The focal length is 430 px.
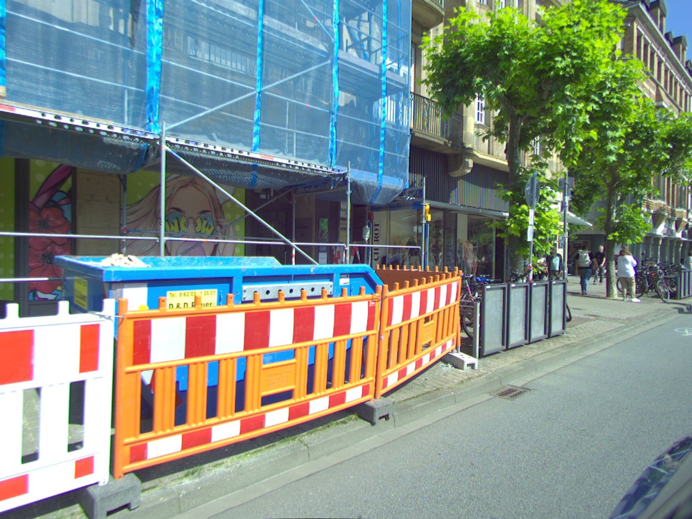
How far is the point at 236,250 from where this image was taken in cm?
851

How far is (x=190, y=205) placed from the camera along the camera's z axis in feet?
25.7

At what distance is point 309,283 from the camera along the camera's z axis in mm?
3976

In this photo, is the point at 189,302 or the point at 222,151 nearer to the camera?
the point at 189,302

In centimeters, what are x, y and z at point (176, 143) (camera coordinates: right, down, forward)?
(-206, -136, 507)

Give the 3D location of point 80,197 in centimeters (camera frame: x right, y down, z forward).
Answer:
(-410, -93, 636)

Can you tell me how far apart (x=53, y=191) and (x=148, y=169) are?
5.03ft

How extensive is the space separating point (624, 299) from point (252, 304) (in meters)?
14.7

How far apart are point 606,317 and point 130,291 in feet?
34.6

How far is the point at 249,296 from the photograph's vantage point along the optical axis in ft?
11.5

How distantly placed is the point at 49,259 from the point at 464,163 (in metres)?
10.8

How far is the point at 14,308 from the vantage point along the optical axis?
1966 mm

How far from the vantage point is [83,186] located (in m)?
6.41

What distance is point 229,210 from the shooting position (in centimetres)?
840

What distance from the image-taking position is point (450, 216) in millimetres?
13403

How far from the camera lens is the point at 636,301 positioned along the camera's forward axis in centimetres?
1395

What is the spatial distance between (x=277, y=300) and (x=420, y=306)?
1717 mm

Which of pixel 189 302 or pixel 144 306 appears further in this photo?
pixel 189 302

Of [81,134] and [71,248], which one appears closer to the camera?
[81,134]

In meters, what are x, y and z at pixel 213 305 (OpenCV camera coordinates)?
(-1.06, 0.36, 3.37)

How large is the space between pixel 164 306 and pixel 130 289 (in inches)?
10.5

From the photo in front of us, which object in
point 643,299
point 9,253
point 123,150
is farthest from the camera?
point 643,299

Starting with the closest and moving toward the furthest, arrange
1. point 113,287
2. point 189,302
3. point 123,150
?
point 113,287 → point 189,302 → point 123,150
